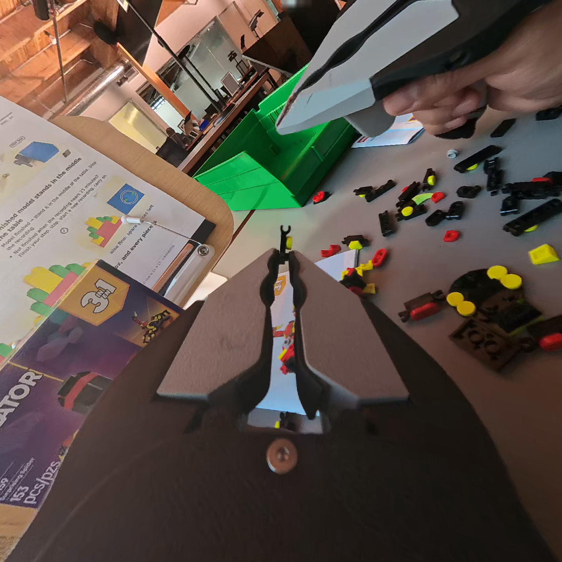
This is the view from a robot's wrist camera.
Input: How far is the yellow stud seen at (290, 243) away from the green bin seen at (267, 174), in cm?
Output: Somewhere around 19.7 cm.
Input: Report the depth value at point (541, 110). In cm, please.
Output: Somewhere near 17.6 cm.
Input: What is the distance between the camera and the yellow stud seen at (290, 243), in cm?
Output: About 14.3 cm.
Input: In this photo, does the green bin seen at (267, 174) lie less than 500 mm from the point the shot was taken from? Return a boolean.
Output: True
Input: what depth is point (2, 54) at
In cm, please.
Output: Point (2, 54) sits about 368.1 cm away.
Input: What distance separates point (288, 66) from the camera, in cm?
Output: Estimated at 62.6 cm.
